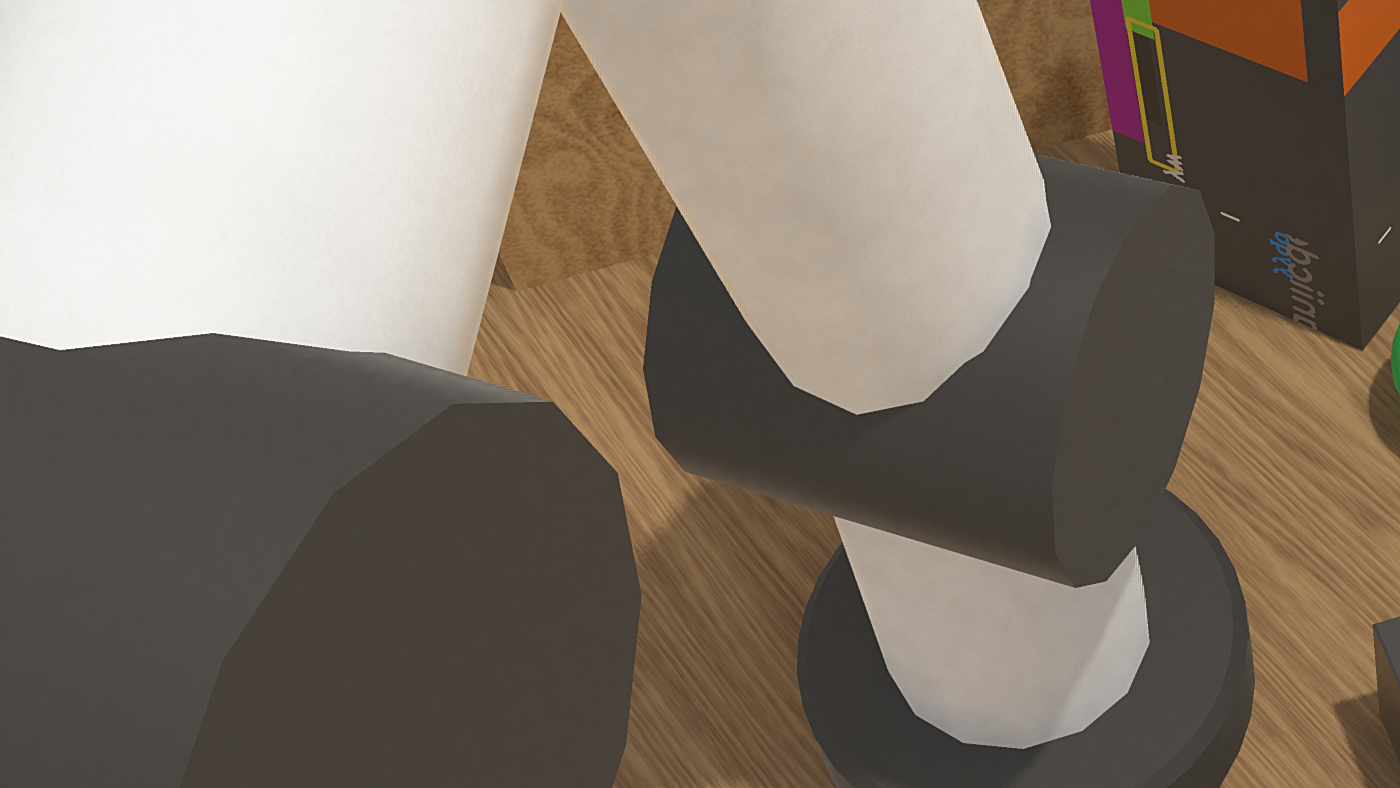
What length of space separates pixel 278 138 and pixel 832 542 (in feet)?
1.835

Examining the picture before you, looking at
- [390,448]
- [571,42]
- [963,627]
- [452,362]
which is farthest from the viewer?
[571,42]

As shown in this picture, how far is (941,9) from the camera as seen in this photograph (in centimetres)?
55.2

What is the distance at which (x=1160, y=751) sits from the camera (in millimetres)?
775

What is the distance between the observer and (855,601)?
831mm

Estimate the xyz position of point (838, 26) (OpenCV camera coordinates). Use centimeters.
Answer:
(2.7, -7.2, 52.3)

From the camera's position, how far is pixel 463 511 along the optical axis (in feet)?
1.078

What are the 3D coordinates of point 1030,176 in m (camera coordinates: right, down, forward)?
(0.077, -0.051, 0.622)

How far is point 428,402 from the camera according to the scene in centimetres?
32.1

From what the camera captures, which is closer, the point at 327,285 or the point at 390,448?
the point at 390,448

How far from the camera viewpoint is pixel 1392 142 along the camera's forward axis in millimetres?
830

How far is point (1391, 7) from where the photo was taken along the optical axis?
78.7cm

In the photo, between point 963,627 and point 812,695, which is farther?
point 812,695

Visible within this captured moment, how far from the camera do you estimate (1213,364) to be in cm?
89.6

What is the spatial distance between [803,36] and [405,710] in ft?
0.752

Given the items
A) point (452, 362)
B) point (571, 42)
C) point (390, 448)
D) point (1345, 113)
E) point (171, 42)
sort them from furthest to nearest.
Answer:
point (571, 42), point (1345, 113), point (452, 362), point (171, 42), point (390, 448)

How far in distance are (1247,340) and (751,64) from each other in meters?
0.416

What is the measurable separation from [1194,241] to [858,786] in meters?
0.208

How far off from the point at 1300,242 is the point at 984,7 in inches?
5.42

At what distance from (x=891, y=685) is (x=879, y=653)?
0.040 feet

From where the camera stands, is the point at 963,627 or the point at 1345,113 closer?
the point at 963,627

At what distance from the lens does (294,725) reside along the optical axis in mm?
308

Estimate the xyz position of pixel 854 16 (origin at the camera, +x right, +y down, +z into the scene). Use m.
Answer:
(0.030, -0.074, 0.525)
